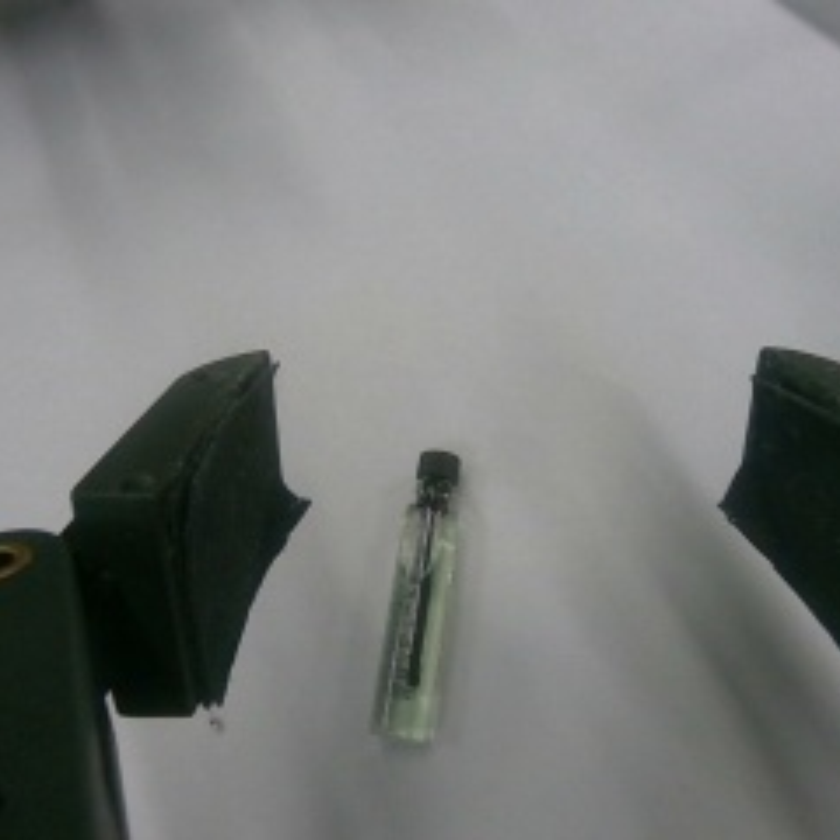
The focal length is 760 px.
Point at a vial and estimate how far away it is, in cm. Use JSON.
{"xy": [418, 607], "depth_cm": 13.4}
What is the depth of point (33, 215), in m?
0.224
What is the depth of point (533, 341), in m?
0.157
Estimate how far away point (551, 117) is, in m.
0.179
